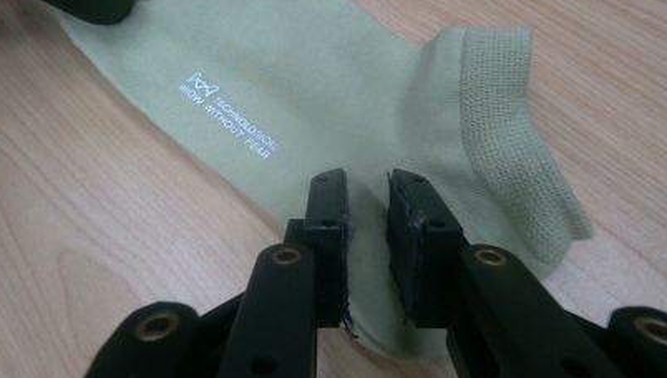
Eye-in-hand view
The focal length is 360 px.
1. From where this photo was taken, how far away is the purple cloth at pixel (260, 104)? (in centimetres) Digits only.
no purple cloth visible
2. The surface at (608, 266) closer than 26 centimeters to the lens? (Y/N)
Y
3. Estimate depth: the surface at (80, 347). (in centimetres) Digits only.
10.9
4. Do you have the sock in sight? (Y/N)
Y
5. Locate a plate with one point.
can't see any plate
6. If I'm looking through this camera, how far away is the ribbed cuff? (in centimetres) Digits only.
10.2
